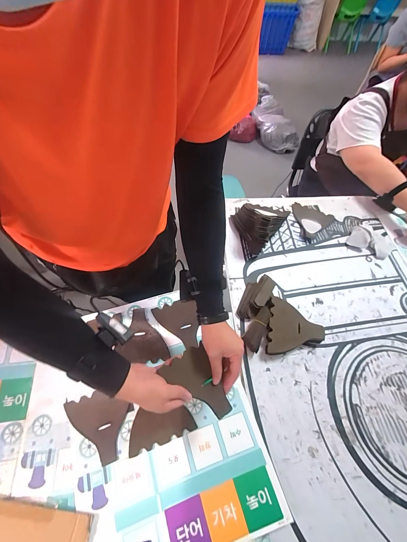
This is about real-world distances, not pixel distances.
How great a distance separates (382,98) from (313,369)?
102.0cm

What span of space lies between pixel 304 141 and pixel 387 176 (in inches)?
22.28

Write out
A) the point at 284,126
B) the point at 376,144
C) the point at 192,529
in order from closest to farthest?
the point at 192,529
the point at 376,144
the point at 284,126

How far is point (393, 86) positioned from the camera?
3.091ft

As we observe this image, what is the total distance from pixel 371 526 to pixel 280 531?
187 millimetres

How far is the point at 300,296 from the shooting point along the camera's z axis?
70.7 cm

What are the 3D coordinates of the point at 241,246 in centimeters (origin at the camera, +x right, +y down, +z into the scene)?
(12.2, -7.8, 77.2)

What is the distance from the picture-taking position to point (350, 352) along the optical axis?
2.091 feet

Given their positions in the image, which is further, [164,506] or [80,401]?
[80,401]

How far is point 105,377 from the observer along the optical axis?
15.34 inches

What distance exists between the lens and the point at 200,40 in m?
0.22

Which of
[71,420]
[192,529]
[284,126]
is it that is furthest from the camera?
[284,126]

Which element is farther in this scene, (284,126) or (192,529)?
(284,126)

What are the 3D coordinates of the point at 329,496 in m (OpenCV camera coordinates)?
(0.261, 0.467, 0.496)

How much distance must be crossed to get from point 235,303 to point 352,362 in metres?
0.34

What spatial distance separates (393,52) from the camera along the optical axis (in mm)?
1722

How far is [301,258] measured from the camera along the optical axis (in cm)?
76.8

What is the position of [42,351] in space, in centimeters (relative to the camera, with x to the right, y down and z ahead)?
(-25.2, 12.6, 37.5)

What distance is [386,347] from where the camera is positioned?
2.129ft

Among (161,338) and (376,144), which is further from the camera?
(376,144)

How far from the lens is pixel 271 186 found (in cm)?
234.1

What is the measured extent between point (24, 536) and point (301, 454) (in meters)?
0.56

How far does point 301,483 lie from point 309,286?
469mm
